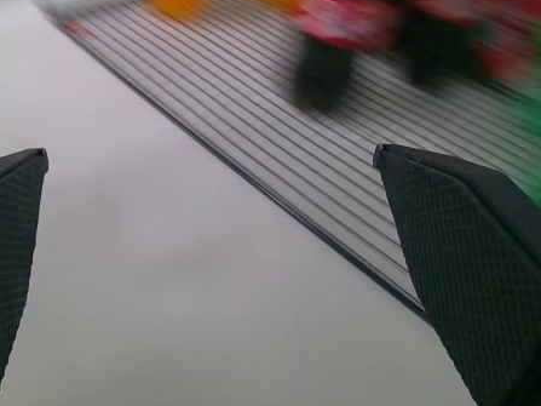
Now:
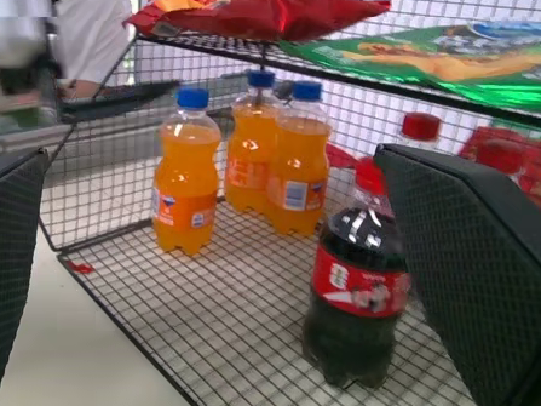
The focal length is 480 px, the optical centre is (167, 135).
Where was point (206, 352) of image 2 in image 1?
[202, 98]
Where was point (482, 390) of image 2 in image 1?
on the gripper
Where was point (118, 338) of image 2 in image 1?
[118, 86]
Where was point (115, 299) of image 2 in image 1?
[114, 57]
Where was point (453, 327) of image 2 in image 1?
on the gripper
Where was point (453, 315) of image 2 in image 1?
on the gripper
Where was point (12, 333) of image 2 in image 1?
on the gripper
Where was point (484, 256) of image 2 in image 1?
on the gripper
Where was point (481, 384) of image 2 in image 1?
on the gripper
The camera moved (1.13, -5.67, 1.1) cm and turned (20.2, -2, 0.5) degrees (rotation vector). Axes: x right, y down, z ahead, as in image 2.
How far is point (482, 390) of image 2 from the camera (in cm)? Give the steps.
Same point in image 1: it moves with the camera, so can't triangulate
Depth ≈ 6.8 cm
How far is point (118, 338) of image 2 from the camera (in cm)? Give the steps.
Same point in image 1: (118, 86)
Lens distortion: small
Without the rotation = (118, 86) rotated by (-20.2, 2, -0.5) degrees = (134, 258)
Shift in y = 258 − 338 = -80 px
Pixels from centre = 258 − 135 = 123 px
Depth = (focal length × move down − pixels from centre × move ahead) ÷ shift = (480 × (-5.67) − 123 × 1.1) ÷ (-80) = (-2721.6 − 135.3) ÷ (-80) = -2856.9 ÷ (-80) = 35.7 cm
